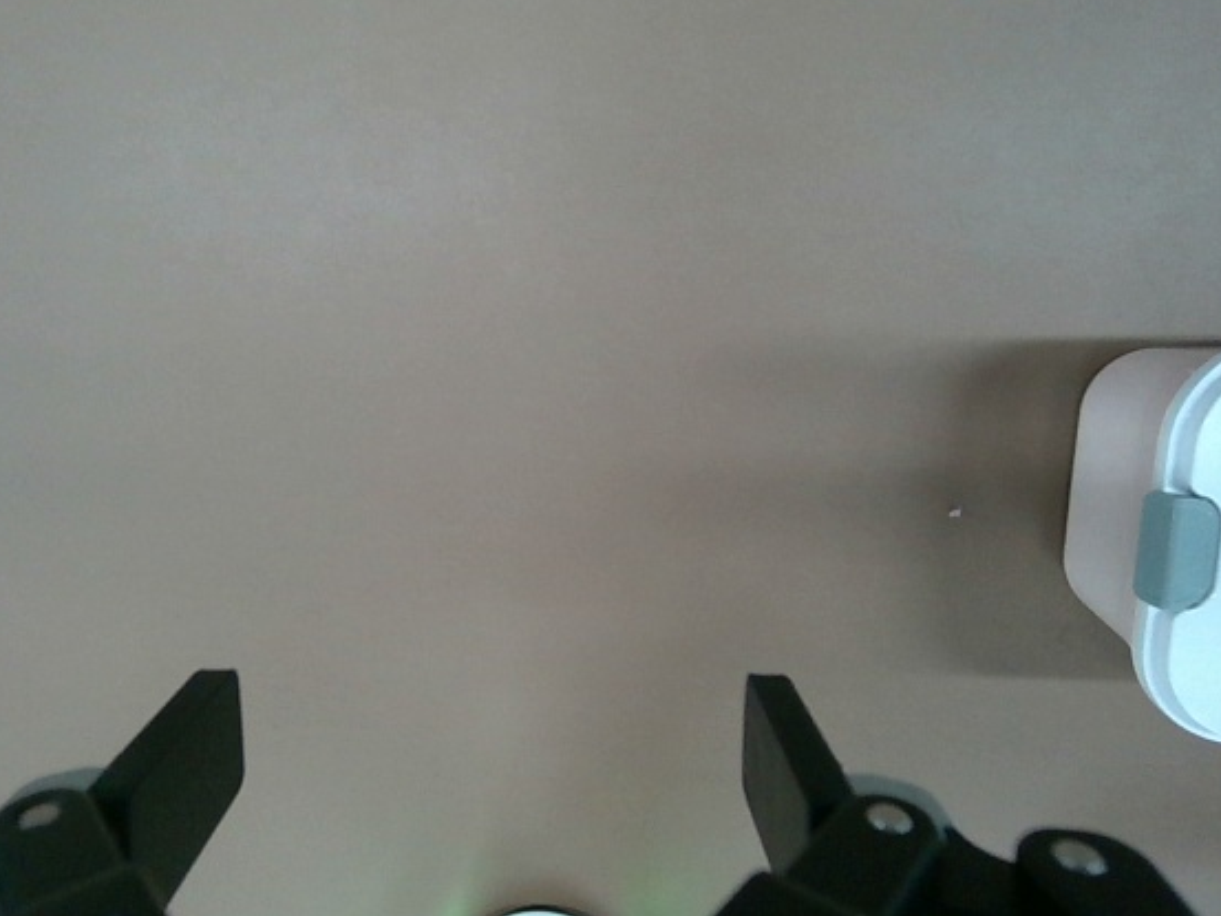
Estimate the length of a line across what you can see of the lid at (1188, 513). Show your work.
Physical size ≈ 20.4 cm
Edge pixels: (1188, 380), (1188, 729)
Size in pixels = 729 - 380 = 349 px
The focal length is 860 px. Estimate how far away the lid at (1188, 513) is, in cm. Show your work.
Distance = focal length * physical size / size in pixels = 860 * 20.4 / 349 = 50.3 cm
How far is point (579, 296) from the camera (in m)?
0.621
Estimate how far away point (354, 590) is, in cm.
67.2
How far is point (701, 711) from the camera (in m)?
0.671
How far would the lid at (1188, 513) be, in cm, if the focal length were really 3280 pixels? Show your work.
Distance = focal length * physical size / size in pixels = 3280 * 20.4 / 349 = 191.7 cm
